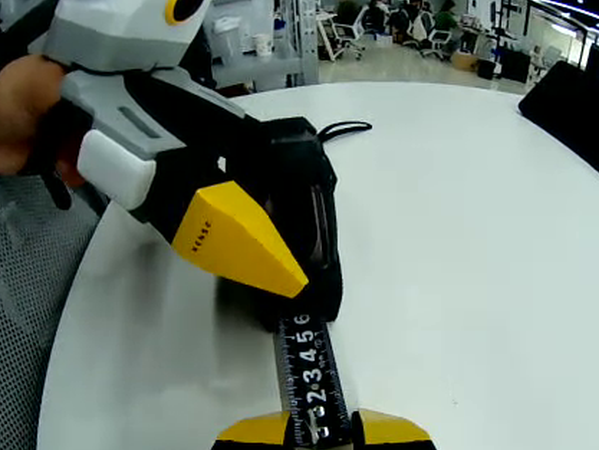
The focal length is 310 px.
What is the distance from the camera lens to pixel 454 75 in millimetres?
3412

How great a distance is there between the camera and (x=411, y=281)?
16.5 centimetres

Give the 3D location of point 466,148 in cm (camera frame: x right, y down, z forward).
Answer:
(17.4, -8.7, 28.3)

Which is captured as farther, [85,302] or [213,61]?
[213,61]

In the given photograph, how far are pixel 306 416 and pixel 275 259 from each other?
0.062 m

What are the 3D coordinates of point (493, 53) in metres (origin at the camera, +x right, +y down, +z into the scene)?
(2.937, -2.848, 3.532)

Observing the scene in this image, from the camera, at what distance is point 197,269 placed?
0.617 feet

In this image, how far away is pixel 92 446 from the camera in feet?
0.331

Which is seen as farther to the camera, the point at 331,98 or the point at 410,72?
the point at 410,72

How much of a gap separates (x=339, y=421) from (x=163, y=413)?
8.8 cm

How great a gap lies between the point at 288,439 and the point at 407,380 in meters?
0.071

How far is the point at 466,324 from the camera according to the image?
14.0 centimetres

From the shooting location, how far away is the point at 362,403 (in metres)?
0.117

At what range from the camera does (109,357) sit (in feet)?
0.469

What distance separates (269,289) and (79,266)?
197 mm

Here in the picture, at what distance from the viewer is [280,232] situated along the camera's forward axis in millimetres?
128

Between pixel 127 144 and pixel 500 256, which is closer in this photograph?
pixel 127 144

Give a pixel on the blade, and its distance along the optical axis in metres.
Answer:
(313, 377), 0.114 metres
